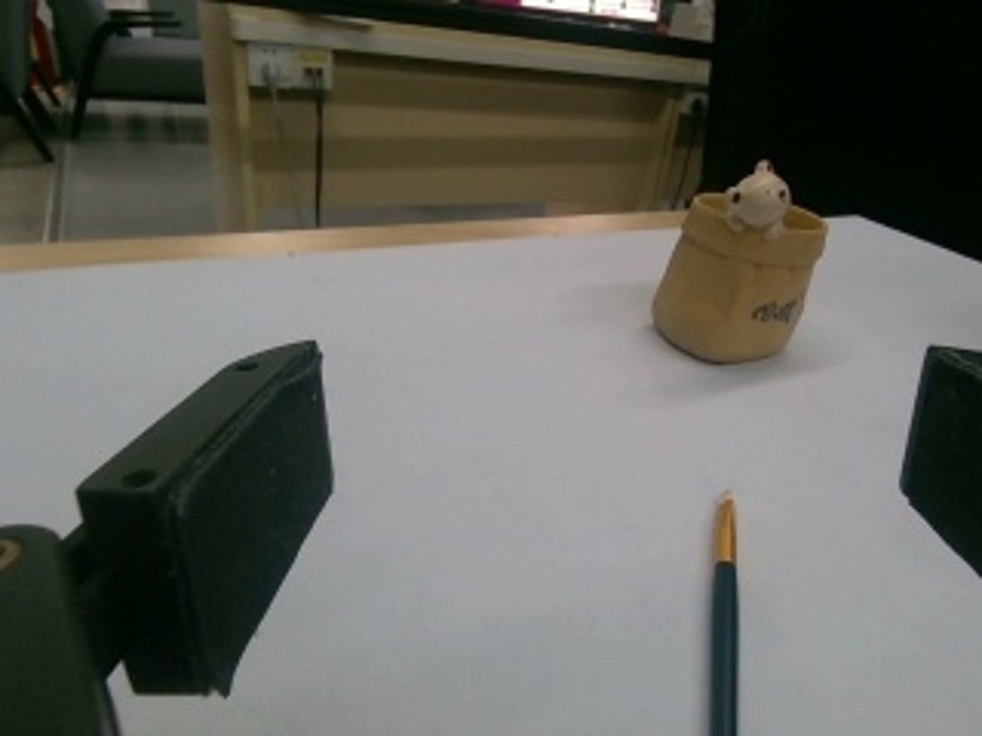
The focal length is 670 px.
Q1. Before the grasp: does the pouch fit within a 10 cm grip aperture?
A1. Yes.

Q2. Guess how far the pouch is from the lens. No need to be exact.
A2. Approximately 34 cm.

